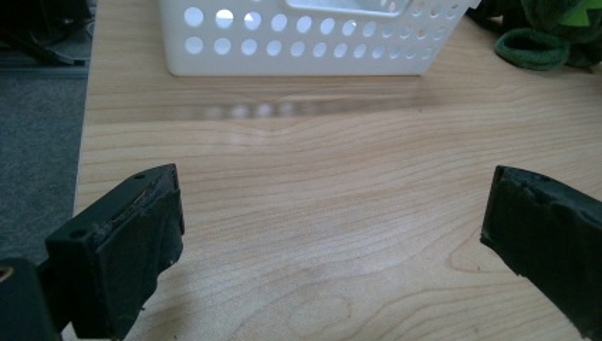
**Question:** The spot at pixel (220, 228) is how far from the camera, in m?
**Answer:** Around 0.125m.

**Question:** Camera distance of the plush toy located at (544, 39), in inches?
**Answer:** Around 12.4in.

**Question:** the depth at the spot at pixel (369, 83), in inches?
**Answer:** Around 8.8in.

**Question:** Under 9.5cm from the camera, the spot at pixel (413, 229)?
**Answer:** No.

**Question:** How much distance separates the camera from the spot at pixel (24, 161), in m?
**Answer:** Around 0.882m.

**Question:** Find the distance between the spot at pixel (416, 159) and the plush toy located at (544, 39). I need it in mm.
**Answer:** Around 260mm.

